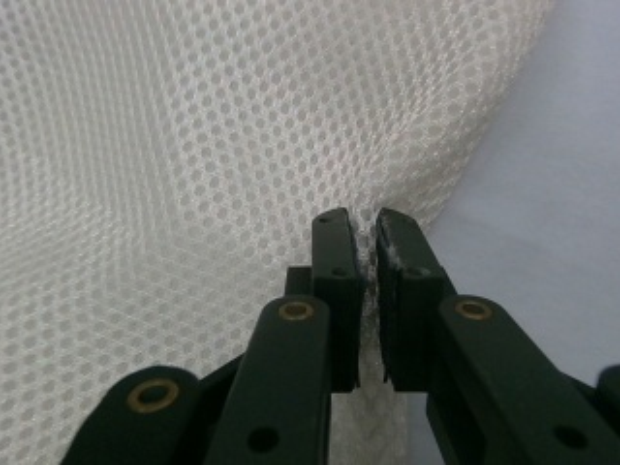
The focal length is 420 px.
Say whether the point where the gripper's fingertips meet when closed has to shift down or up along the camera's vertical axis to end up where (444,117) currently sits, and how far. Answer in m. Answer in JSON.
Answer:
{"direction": "up", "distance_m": 0.034}

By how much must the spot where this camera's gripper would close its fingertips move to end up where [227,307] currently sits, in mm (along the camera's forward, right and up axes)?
(4, -38, -14)

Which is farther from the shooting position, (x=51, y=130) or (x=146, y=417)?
(x=51, y=130)

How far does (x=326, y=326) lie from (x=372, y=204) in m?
0.043

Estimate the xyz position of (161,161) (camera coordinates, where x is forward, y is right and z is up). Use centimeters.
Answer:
(14.0, -4.8, 2.3)

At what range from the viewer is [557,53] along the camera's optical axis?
0.416 feet

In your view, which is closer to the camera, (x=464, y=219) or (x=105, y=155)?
(x=464, y=219)

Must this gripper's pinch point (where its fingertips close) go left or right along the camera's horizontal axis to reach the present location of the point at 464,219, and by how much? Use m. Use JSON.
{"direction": "right", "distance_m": 0.028}

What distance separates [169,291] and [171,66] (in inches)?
2.95

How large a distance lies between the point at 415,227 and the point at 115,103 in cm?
12.0

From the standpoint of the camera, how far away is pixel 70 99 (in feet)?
0.525

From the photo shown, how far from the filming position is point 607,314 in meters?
0.104

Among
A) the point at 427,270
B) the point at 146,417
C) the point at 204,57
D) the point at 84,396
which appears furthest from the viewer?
the point at 204,57

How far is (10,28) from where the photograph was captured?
15.9cm

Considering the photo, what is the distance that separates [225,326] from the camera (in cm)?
11.2

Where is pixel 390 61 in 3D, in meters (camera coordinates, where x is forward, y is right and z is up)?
(0.115, 0.022, 0.047)

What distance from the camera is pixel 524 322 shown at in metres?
0.107

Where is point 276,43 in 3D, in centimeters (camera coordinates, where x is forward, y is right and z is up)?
(12.7, -1.0, 5.7)

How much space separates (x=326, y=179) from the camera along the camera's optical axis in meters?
0.120

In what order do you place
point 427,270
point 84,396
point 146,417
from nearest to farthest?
point 146,417 < point 427,270 < point 84,396

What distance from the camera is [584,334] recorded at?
0.341 ft

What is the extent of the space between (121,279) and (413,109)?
3.76 inches

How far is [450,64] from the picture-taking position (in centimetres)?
10.3

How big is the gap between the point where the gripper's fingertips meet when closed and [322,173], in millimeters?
28

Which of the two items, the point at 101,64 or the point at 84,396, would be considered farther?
the point at 101,64

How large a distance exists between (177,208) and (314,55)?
6.2 centimetres

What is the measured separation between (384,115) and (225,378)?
3.16 inches
